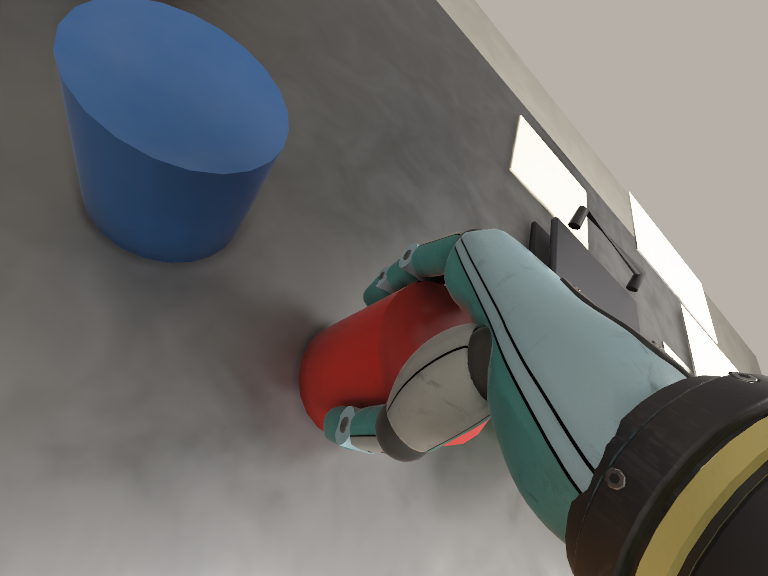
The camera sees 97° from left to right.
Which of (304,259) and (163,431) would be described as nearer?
(163,431)

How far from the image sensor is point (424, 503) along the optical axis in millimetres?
237

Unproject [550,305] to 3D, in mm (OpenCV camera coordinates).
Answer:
(43, 5, 88)

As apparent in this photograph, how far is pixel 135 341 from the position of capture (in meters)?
0.172

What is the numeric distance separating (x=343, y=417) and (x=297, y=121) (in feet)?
0.794

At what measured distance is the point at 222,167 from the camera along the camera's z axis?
0.432 feet

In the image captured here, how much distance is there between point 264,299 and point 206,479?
3.99 inches

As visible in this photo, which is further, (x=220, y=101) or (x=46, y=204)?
(x=46, y=204)

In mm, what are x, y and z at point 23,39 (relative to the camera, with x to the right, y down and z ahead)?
(-198, -137, 186)

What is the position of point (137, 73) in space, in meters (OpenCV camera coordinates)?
(-0.090, -0.079, 0.124)

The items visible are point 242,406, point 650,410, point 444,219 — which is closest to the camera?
point 650,410

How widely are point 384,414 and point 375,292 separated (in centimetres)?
9.0

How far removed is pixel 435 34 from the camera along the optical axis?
1.606 ft

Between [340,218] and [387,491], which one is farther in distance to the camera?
[340,218]

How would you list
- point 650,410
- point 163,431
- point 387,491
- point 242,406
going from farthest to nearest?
point 387,491 > point 242,406 > point 163,431 > point 650,410

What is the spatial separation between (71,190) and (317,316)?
0.488 feet

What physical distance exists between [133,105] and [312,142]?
17.7cm

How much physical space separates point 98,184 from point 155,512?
0.485 ft

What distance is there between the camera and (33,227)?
0.163 meters

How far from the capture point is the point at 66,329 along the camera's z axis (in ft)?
0.519

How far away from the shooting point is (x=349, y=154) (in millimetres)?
306

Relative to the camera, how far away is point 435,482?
247 mm

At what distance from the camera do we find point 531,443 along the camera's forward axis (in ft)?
0.233
